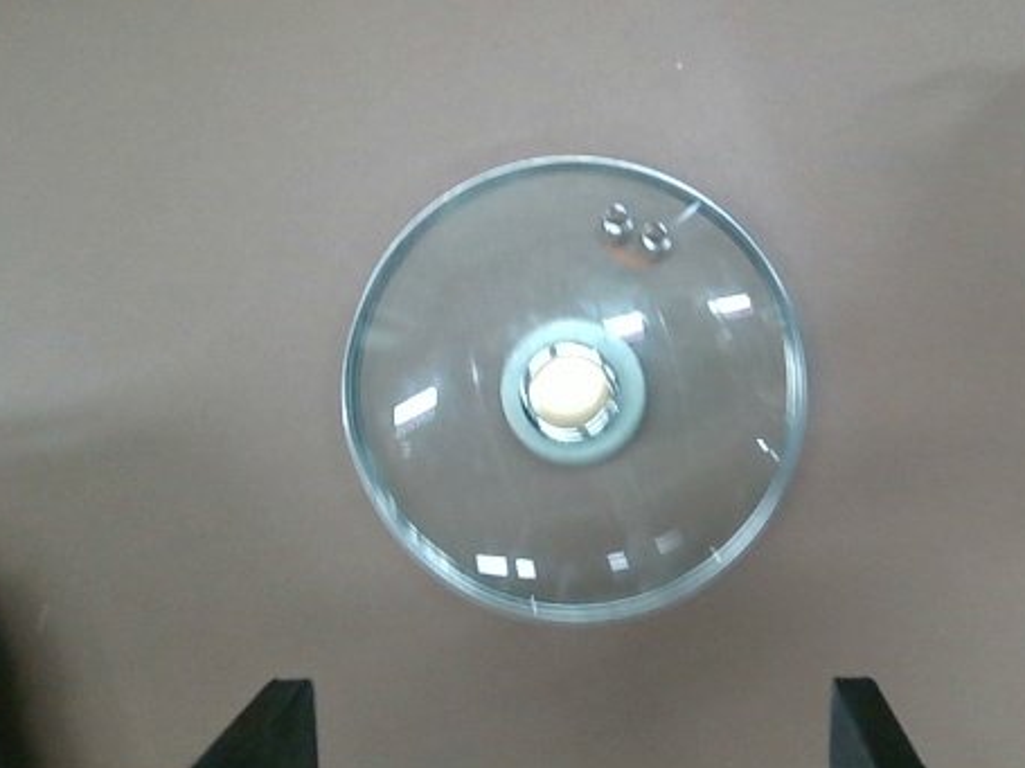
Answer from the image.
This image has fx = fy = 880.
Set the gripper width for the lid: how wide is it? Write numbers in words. Twenty-four centimetres
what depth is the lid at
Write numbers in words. Forty-five centimetres
